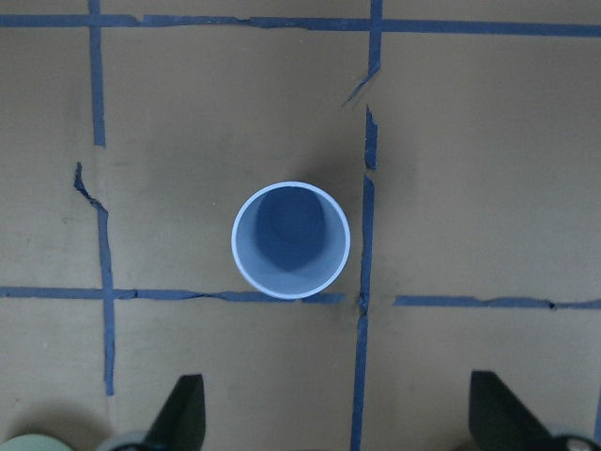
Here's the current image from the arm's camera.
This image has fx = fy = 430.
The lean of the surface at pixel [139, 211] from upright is 90 deg.
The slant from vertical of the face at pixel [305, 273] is 3 deg.
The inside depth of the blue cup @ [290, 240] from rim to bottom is 99 mm.
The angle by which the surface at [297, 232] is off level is 1 deg.
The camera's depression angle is 80 deg.
